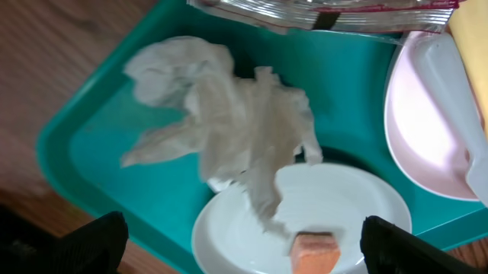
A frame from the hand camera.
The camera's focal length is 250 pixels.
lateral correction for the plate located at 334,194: right
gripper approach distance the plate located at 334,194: 9 centimetres
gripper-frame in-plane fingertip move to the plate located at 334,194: 8 centimetres to the right; 6 centimetres down
